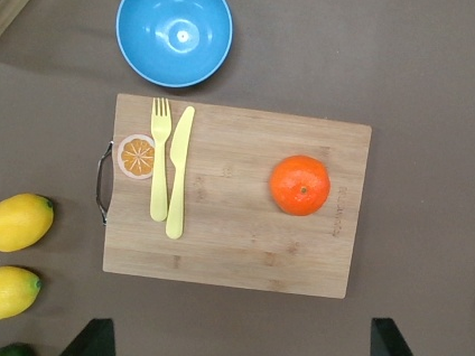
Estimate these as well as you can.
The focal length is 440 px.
| end effector lateral offset to the orange at (x=298, y=178) | Right: 42 millimeters |
| Tool tip up/down in camera frame to the orange at (x=298, y=178) | Up |
| required lateral move for the cutting board at (x=239, y=242) | Left |
